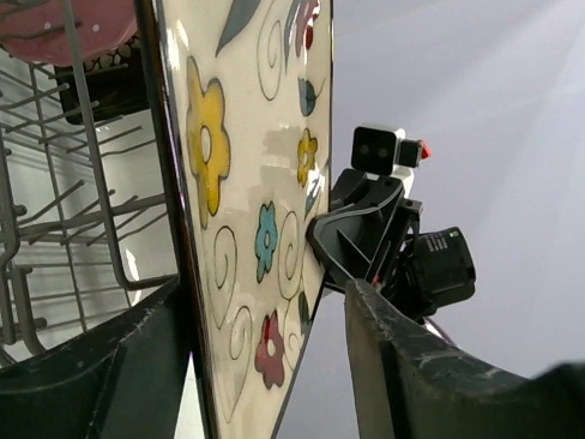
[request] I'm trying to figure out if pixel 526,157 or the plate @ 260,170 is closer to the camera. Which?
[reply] The plate @ 260,170
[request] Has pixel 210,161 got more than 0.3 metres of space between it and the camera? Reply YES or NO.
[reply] NO
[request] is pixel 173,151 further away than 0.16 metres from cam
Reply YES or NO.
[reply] NO
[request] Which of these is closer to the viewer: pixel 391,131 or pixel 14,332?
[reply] Pixel 14,332
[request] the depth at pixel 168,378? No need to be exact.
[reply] 0.11 metres
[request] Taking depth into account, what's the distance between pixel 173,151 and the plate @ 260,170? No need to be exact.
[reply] 0.08 metres
